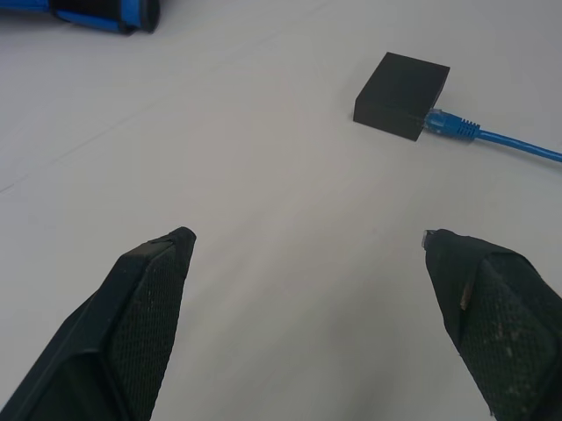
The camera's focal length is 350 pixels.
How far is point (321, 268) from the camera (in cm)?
16.9
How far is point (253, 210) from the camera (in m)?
0.198
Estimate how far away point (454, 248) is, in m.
0.083
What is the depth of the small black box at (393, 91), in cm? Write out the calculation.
Actual size: about 4.4 cm
Edge pixels: (367, 83), (434, 105)
Size in the image = sqrt((434 - 367)^2 + (105 - 83)^2) = 71 px
Distance from the camera = focal length * actual size / size in the image = 350 * 4.4 / 71 = 21.7 cm
